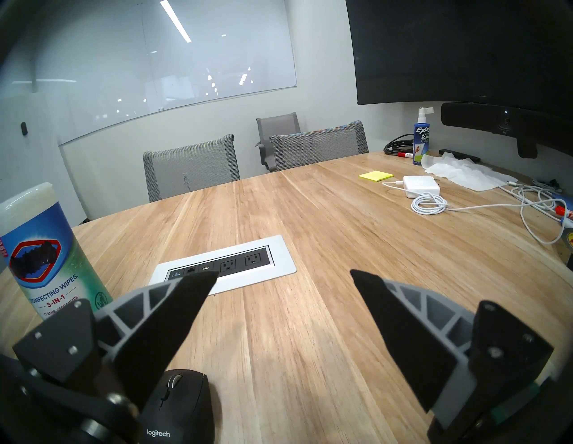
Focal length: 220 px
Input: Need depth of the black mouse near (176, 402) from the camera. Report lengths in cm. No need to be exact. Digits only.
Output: 15
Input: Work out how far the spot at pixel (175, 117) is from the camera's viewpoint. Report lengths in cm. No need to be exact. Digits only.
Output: 218
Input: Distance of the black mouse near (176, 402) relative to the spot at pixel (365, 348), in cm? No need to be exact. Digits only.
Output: 18
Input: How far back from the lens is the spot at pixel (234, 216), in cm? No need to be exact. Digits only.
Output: 55
